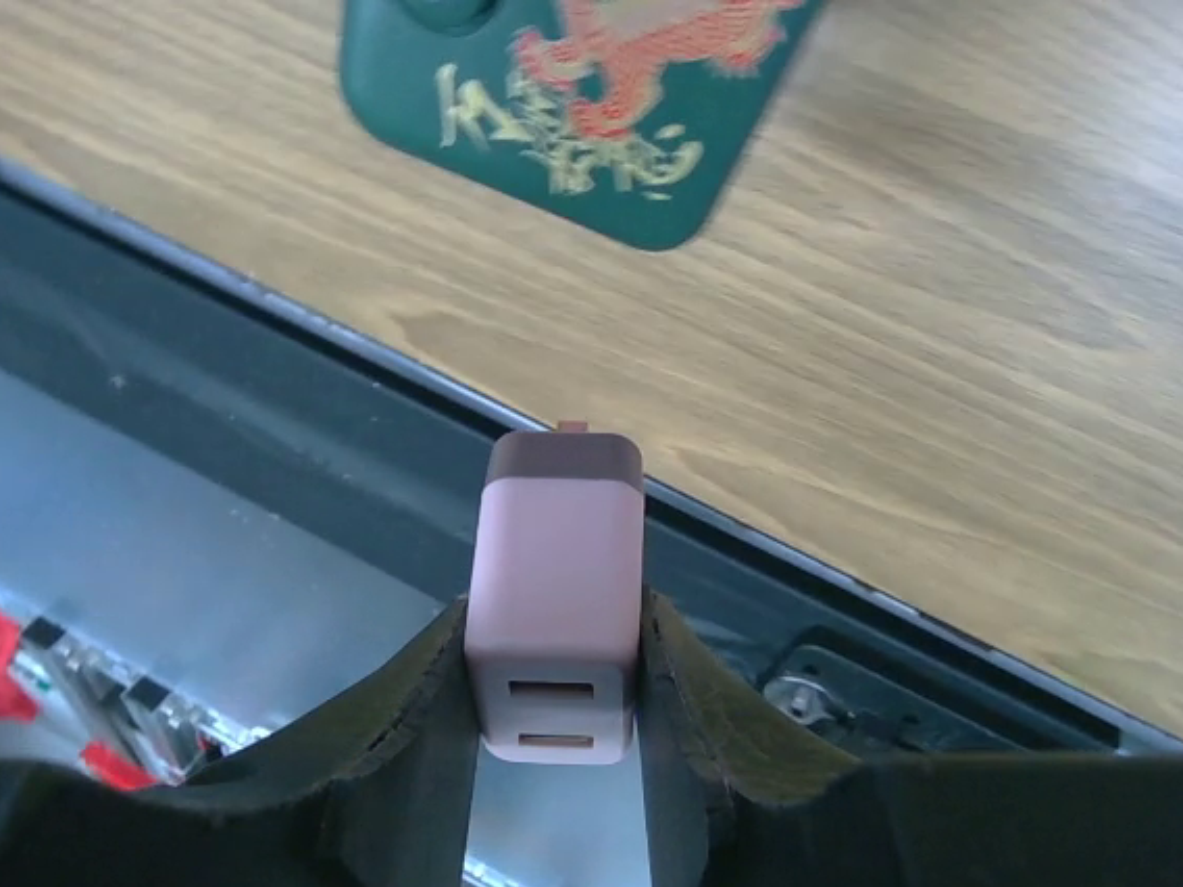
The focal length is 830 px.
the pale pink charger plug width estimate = 2.5 centimetres
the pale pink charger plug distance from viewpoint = 12.1 centimetres
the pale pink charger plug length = 5.8 centimetres
